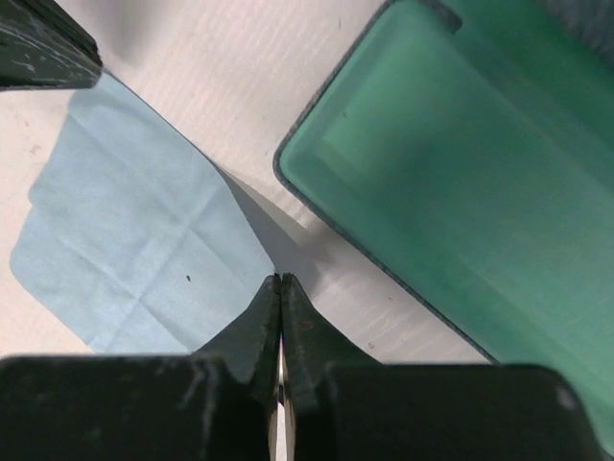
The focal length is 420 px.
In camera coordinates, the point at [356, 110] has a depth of 14.1 cm.
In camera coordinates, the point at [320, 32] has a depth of 13.6 cm.
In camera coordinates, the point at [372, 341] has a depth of 17.1 cm.
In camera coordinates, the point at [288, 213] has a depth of 16.2 cm.
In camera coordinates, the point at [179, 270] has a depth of 18.6 cm.
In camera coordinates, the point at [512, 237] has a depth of 14.1 cm.
